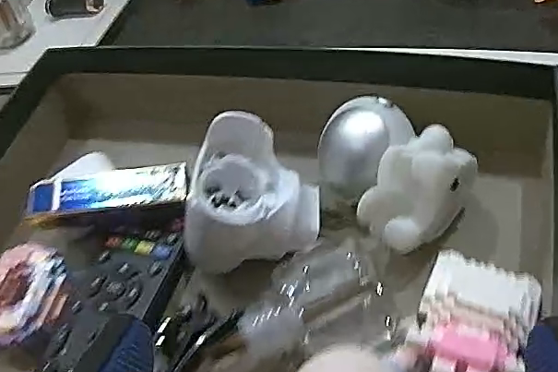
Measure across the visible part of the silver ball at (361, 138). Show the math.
Real size ≈ 4.8 cm
Opposite edges: (321, 188), (392, 102)
Size in pixels = √((392 - 321)² + (188 - 102)²) = 112 px
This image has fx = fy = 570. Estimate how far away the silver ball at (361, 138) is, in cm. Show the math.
Depth = focal length × real size / size in pixels = 570 × 4.8 / 112 = 24.4 cm
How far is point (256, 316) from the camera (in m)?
0.21
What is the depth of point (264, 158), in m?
0.24
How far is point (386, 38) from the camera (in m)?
0.86
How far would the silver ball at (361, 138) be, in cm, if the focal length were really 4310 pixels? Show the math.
Depth = focal length × real size / size in pixels = 4310 × 4.8 / 112 = 184.7 cm
